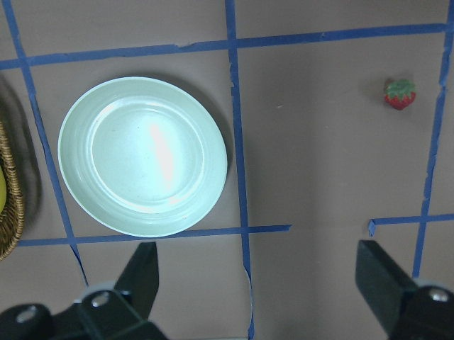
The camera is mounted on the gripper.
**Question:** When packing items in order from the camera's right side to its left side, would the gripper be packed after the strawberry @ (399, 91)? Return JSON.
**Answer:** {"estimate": "yes"}

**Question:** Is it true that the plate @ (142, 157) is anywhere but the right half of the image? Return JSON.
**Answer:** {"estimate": "yes"}

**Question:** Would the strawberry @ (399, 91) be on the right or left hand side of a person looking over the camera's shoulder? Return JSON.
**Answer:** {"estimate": "right"}

